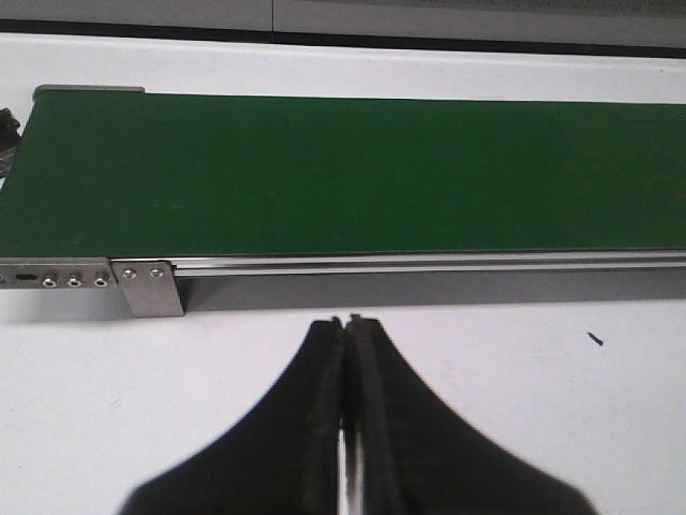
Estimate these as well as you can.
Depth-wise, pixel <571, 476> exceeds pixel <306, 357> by 23.6 cm.
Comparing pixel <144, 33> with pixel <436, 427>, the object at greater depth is pixel <144, 33>.
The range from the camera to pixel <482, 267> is 35.3 cm.
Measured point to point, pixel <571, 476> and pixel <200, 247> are 27.4 cm apart.
